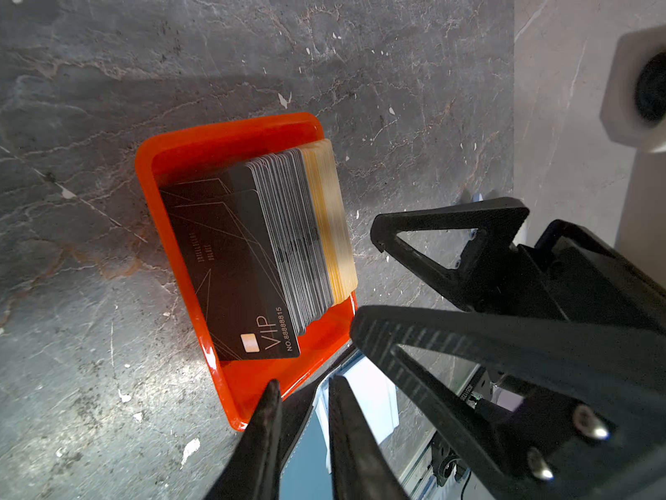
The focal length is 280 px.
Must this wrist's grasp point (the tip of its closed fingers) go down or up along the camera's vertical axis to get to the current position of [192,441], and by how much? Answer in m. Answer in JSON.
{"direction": "down", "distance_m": 0.057}

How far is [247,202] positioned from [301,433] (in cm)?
16.4

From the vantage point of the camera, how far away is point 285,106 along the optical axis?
18.1 cm

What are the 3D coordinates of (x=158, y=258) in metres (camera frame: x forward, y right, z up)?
(0.136, -0.090, -0.004)

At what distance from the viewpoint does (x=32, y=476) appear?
0.111 metres

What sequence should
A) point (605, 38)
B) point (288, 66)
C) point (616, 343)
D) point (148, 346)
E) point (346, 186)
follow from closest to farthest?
1. point (616, 343)
2. point (148, 346)
3. point (288, 66)
4. point (346, 186)
5. point (605, 38)

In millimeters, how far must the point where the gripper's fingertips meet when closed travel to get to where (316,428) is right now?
146

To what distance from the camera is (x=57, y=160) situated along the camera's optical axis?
105 mm

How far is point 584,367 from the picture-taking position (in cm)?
7.6

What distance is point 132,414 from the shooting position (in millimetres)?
135

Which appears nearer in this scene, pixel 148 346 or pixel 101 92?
pixel 101 92

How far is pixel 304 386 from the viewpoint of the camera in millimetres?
217

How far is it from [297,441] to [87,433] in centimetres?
12.6

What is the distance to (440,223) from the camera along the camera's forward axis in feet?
0.525

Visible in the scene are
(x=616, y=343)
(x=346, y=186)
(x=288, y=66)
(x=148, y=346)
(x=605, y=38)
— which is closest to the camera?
(x=616, y=343)

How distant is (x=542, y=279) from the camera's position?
0.136 metres

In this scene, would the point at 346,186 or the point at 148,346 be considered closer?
the point at 148,346

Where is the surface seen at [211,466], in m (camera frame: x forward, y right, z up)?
(0.169, -0.075, -0.122)

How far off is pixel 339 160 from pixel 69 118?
0.540 feet

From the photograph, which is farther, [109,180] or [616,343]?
[109,180]

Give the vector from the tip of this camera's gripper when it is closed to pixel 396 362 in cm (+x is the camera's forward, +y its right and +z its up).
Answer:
(0.4, 3.1, 1.1)

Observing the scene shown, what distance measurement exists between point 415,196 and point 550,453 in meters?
0.245

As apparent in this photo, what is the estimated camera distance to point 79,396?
11.9cm

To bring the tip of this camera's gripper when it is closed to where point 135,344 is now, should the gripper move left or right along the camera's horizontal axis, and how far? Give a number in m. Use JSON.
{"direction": "left", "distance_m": 0.089}

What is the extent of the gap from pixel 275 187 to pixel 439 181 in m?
0.267

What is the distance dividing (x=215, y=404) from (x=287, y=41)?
8.66 inches

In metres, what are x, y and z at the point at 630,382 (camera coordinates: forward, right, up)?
(0.072, 0.068, -0.028)
